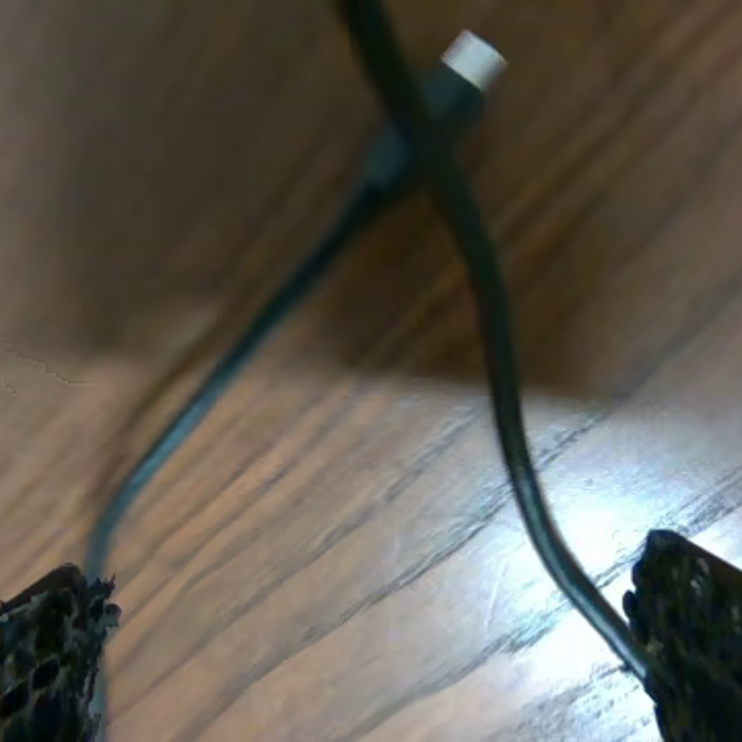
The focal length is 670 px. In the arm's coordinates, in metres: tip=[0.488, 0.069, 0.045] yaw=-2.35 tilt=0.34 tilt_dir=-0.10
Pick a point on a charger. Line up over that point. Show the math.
Charger: pixel (495, 349)
Going straight down, the gripper lands at: (394, 490)
Offset right in the picture ≈ 0.020 m
Offset up in the picture ≈ 0.031 m
Picture right, in the arm's axes = (cos(yaw), sin(yaw)) = (cos(-2.35), sin(-2.35)) = (-0.703, -0.711)
Picture up, in the arm's axes = (-sin(yaw), cos(yaw)) = (0.711, -0.703)
Move = offset right · picture right + offset up · picture up = 0.020 · (-0.703, -0.711) + 0.031 · (0.711, -0.703) = (0.008, -0.036) m
New position = tip + move = (0.488, 0.069) + (0.008, -0.036) = (0.496, 0.033) m
Distance to move = √(0.008² + (-0.036)²) = 0.037 m
Lined up to begin with (within 0.02 m)? 0.037 ≥ 0.02, so no
